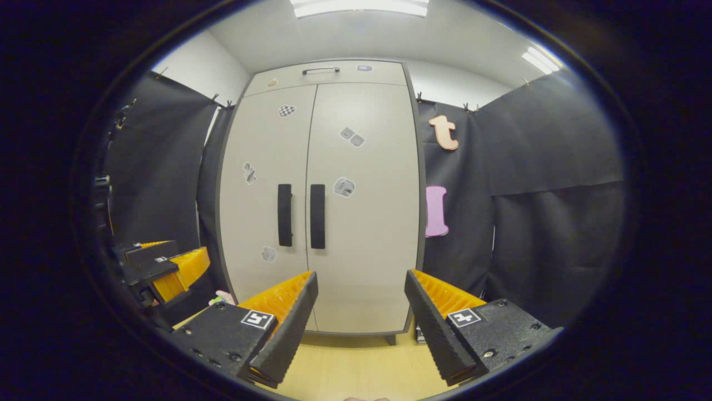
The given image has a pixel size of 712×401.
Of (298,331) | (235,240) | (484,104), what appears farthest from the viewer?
(484,104)

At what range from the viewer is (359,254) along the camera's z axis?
0.390 meters

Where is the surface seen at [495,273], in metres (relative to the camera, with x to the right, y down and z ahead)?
(0.905, 0.512, 0.823)

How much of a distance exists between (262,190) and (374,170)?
0.271m

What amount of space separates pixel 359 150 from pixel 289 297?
0.364 m

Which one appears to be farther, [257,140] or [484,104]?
[484,104]

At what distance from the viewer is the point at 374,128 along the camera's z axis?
392 mm

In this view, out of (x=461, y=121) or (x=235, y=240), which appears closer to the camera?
(x=235, y=240)

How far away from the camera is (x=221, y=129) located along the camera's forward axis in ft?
2.874

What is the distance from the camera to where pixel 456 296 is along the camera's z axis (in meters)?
0.090

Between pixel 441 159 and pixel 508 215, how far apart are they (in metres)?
0.573

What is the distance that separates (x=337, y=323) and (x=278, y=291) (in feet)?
1.400

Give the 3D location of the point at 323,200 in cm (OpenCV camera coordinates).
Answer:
(-6.9, -0.9, 35.8)

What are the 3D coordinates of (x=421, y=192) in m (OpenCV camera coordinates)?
(0.146, -0.030, 0.386)

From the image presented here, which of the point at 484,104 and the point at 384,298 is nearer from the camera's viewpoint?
the point at 384,298

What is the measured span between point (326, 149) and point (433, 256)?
887 mm

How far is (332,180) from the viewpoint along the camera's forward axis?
39.0cm

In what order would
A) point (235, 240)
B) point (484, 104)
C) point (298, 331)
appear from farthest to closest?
1. point (484, 104)
2. point (235, 240)
3. point (298, 331)

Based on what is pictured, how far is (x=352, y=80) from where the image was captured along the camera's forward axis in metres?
0.397

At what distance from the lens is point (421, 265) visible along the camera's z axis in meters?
0.388

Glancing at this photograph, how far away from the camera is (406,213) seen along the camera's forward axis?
1.274 feet

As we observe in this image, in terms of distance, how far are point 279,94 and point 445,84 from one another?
4.461 ft

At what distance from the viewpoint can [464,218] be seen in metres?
0.923
